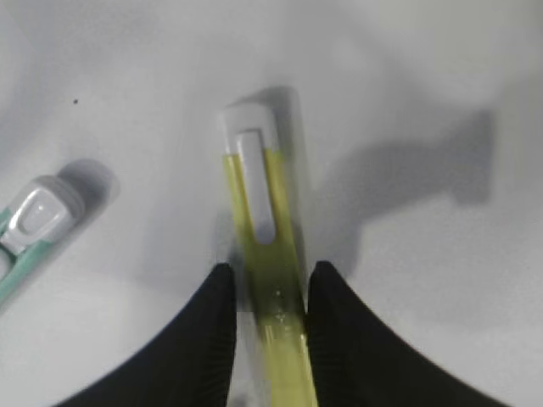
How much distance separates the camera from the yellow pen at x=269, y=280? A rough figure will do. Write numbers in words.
Twelve centimetres
